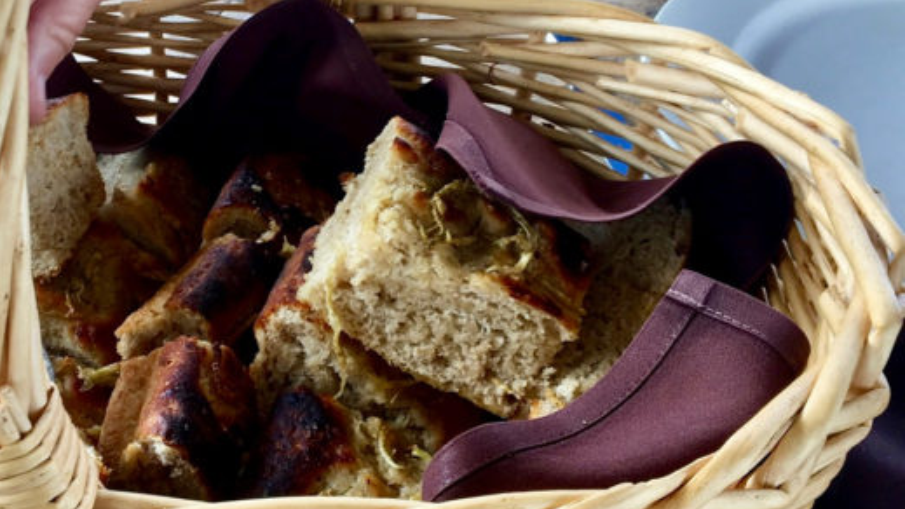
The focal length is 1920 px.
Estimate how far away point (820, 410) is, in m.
0.44
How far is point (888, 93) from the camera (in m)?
0.67
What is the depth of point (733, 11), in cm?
67.8
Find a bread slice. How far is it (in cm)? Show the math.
Pixel: (445, 276)
Endpoints: (344, 197), (551, 358)
Apparent span = sqrt((551 - 344)**2 + (358 - 197)**2) = 262 px
Actual span ~ 7.4 cm
Depth = focal length * actual span / apparent span = 1920 * 7.4 / 262 = 54.2 cm
